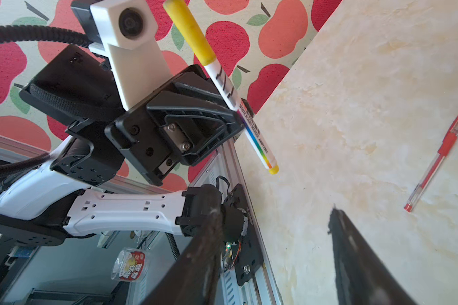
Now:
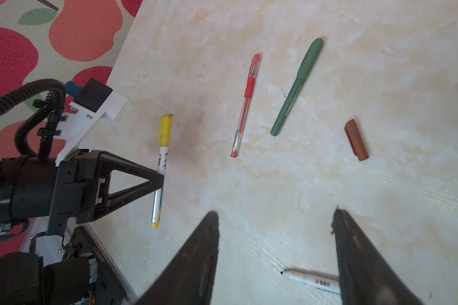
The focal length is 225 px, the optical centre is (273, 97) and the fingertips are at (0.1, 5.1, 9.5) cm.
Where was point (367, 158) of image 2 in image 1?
out of view
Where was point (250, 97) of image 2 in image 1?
[445, 155]
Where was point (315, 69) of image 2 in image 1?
out of view
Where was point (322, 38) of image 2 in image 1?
out of view
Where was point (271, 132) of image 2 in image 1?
out of view
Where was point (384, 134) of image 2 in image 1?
out of view
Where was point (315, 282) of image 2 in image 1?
out of view
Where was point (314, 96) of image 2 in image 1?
out of view
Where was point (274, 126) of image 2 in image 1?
out of view
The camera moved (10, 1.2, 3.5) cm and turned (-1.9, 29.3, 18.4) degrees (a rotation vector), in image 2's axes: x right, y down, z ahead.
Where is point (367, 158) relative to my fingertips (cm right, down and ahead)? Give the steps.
In image 1: out of view, so can't triangulate
Depth ≈ 24.3 cm
Right of the camera ≈ 10.1 cm
Down from the camera ≈ 6.2 cm
From the fingertips = (right, down, depth) − fingertips = (10.1, 6.2, 24.3) − (0.1, 5.1, 9.5) = (10.0, 1.1, 14.8) cm
Would closing now pinch that exact spot? no
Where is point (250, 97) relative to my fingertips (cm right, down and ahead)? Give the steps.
In image 1: (445, 155)
Lens distortion: small
Without the rotation = (445, 155) rotated by (1.9, -29.3, -18.4) degrees = (312, 107)
Disparity in x = 312 − 250 = 62 px
Pixels from centre = 312 − 273 = 39 px
Depth = (focal length × move right − pixels from centre × move ahead) / disparity = (225 × 10 − 39 × 3.5) / 62 = (2250 − 136.5) / 62 = 2113.5 / 62 = 34.1 cm
Right of the camera = (x − centre x) × depth / focal length = (250 − 273) × 34.1 / 225 = -3.5 cm
Down from the camera = (y − centre y) × depth / focal length = (97 − 97) × 34.1 / 225 = 0.0 cm
From the fingertips = (right, down, depth) − fingertips = (-3.5, 0.0, 34.1) − (0.1, 5.1, 9.5) = (-3.6, -5.1, 24.6) cm
Would closing now pinch that exact spot? no
